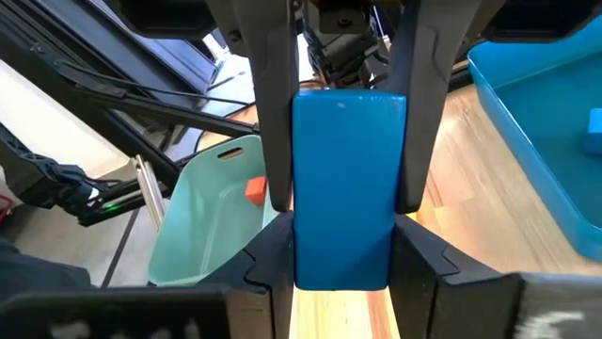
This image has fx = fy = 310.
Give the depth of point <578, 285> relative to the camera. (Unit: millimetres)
Point <578, 285> sits about 36 millimetres away.

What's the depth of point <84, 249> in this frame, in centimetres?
About 218.7 centimetres from the camera.

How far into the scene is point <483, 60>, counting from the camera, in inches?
Point <483, 60> sits about 14.5 inches away.

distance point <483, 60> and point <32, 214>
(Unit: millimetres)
I'd say 4004 millimetres.

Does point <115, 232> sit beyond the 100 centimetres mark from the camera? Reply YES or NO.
YES

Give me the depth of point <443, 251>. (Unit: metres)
0.073 metres from the camera.

